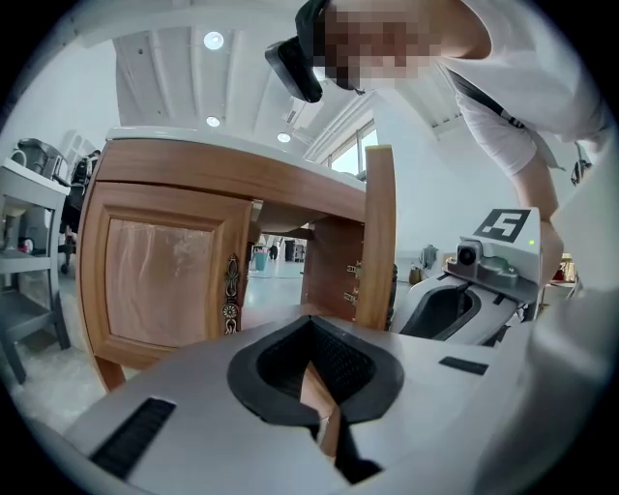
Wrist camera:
Operator: Is the countertop at [242, 145] out past 0.09 metres from the camera? Answer unknown if you can't see it.
Robot: yes
